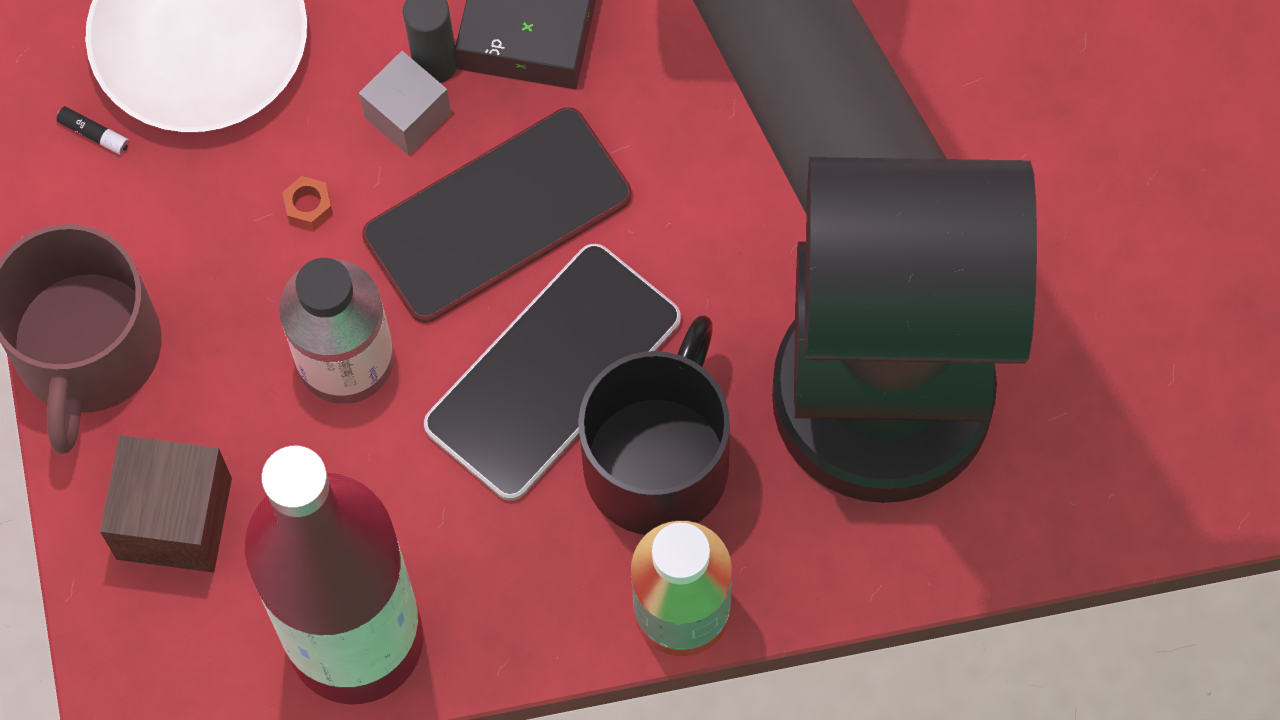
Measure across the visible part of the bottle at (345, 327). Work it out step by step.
Physical size ≈ 5.5 cm
Opposite edges: (289, 346), (384, 314)
Size in the image = √((384 − 289)² + (346 − 314)²) = 100 px
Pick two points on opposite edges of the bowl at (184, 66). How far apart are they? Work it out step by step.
Physical size ≈ 12.0 cm
Opposite edges: (91, 66), (297, 66)
Size in the image = 297 − 91 = 206 px
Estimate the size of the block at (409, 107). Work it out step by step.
Physical size ≈ 4.6 cm
Opposite edges: (377, 75), (433, 131)
Size in the image = √((433 − 377)² + (131 − 75)²) = 79 px
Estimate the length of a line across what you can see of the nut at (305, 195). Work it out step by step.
Physical size ≈ 3.3 cm
Opposite edges: (301, 176), (313, 230)
Size in the image = √((313 − 301)² + (230 − 176)²) = 55 px
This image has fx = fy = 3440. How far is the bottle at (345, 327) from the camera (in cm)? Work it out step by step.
Distance from the camera = focal length × physical size / size in the image = 3440 × 5.5 / 100 = 189.2 cm
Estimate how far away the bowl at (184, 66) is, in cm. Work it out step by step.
Distance from the camera = focal length × physical size / size in the image = 3440 × 12.0 / 206 = 200.4 cm
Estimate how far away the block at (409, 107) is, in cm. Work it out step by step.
Distance from the camera = focal length × physical size / size in the image = 3440 × 4.6 / 79 = 200.3 cm
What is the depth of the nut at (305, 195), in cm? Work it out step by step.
Distance from the camera = focal length × physical size / size in the image = 3440 × 3.3 / 55 = 206.4 cm
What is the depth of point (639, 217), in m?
1.989
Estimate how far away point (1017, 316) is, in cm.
157.1
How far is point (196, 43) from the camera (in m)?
2.026
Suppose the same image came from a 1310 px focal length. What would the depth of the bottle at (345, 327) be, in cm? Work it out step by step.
Distance from the camera = focal length × physical size / size in the image = 1310 × 5.5 / 100 = 72.0 cm
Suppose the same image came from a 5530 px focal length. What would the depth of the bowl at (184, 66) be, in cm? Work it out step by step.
Distance from the camera = focal length × physical size / size in the image = 5530 × 12.0 / 206 = 322.1 cm
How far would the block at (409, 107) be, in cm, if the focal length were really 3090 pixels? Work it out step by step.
Distance from the camera = focal length × physical size / size in the image = 3090 × 4.6 / 79 = 179.9 cm
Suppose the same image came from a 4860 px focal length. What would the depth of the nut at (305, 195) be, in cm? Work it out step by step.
Distance from the camera = focal length × physical size / size in the image = 4860 × 3.3 / 55 = 291.6 cm
